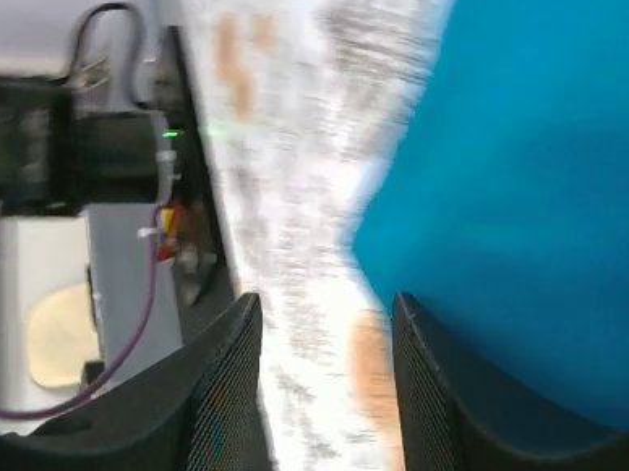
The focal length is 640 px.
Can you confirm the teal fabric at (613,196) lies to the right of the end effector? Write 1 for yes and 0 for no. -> 1
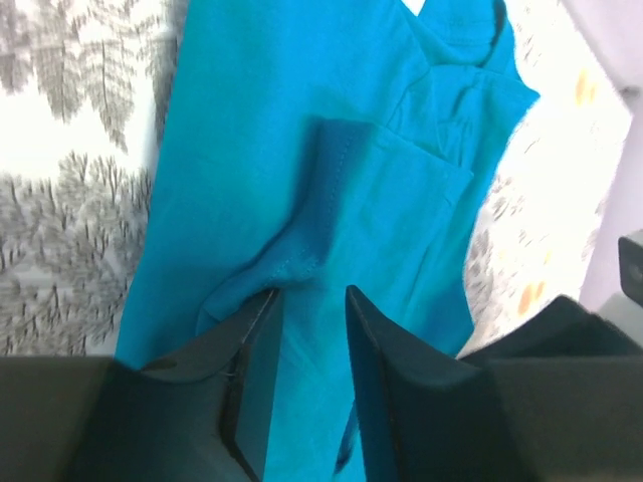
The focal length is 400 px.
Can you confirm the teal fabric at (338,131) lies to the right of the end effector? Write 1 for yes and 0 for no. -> 1
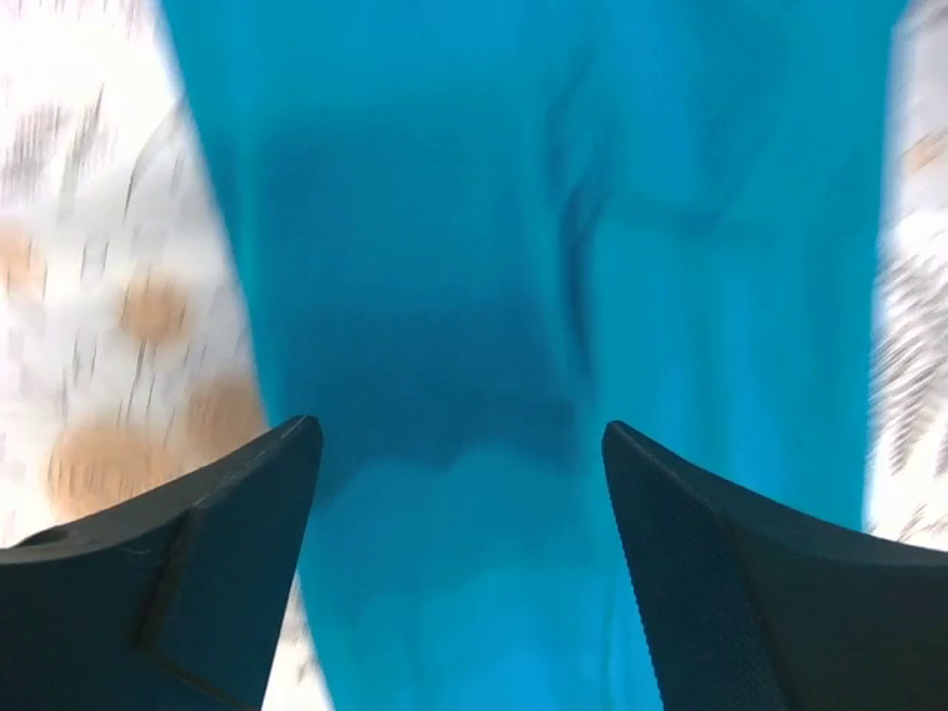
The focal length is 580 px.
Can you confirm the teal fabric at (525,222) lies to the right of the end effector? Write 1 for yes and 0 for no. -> 1
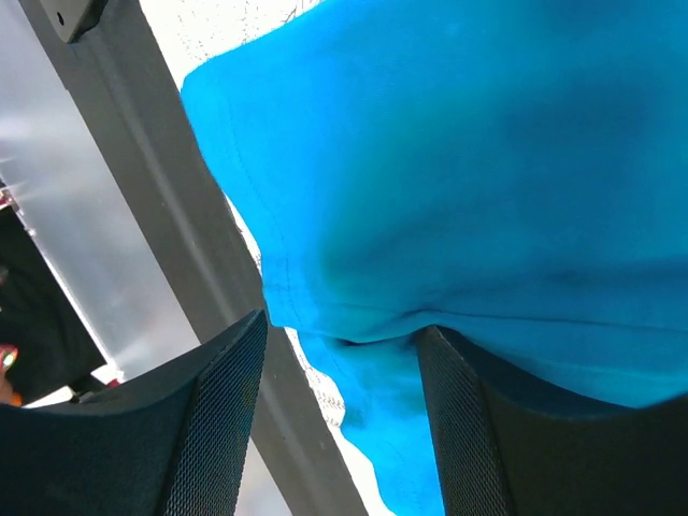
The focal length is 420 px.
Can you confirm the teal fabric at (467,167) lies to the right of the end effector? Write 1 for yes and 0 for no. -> 1
